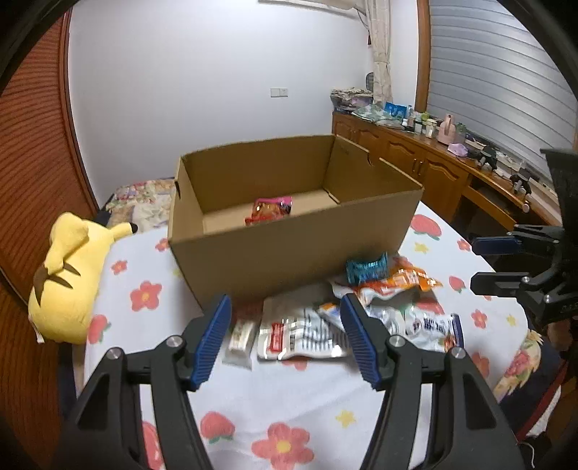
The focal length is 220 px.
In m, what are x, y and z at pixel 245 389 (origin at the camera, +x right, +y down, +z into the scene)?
(-0.042, 0.151, 0.185)

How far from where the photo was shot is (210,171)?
0.368 metres

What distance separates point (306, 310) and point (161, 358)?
0.201 meters

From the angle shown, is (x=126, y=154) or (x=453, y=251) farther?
(x=126, y=154)

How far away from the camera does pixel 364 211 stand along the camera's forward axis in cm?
22.7

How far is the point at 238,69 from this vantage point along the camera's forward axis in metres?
1.475

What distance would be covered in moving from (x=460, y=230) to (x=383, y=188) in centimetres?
144.8

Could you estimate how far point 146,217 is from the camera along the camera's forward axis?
88.6 cm

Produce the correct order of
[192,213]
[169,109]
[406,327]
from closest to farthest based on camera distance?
[406,327] → [192,213] → [169,109]

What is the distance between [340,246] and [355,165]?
196 millimetres

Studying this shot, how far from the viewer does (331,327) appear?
223 millimetres

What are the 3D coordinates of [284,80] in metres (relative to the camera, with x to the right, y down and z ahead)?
(-0.025, -1.480, 1.681)

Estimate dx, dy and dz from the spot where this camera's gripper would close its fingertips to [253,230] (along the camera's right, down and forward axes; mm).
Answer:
(-28, -43, 57)

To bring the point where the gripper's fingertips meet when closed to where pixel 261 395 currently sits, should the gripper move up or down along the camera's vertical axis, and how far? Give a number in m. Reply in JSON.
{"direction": "down", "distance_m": 0.121}

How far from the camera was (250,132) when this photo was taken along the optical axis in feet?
6.266

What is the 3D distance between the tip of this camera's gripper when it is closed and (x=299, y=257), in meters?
0.109

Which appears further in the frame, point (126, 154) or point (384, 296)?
point (126, 154)

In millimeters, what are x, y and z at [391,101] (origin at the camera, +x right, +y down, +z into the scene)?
(1016, -1342, 1661)

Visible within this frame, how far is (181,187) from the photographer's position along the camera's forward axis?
269mm

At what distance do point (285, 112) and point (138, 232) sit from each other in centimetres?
175.6

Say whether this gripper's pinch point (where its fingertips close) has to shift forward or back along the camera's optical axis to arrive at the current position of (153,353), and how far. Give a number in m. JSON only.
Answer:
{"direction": "back", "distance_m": 0.068}

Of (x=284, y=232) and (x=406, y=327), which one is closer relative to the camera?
(x=284, y=232)

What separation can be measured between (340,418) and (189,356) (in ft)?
0.603

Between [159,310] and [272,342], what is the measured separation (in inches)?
6.21

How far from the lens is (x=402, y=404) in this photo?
4.5 cm

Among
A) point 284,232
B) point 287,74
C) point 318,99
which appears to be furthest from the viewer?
point 318,99

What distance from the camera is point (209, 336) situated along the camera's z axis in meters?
0.081
